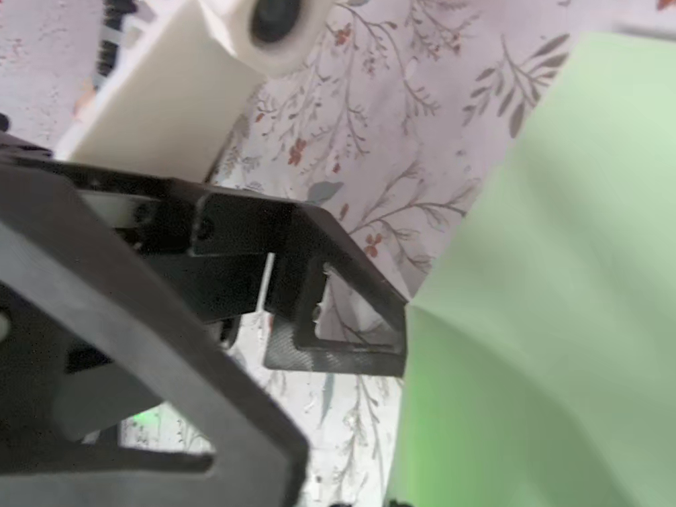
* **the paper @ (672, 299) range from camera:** 10.9 cm
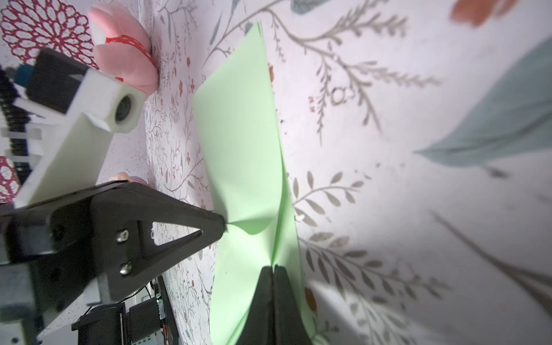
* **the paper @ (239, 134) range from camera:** 12.5 cm
